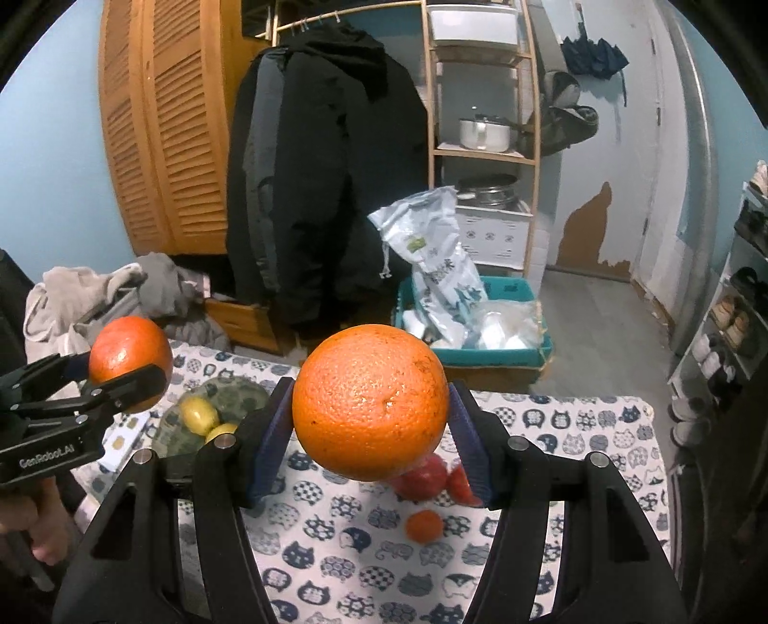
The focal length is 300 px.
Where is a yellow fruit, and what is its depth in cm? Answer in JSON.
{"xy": [198, 414], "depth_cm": 41.3}
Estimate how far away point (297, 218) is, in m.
0.600
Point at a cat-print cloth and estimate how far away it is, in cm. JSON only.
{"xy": [334, 553], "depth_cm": 27.5}
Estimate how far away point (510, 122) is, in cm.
64.6
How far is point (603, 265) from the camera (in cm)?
138.8
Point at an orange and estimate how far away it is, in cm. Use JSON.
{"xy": [372, 390], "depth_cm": 9.3}
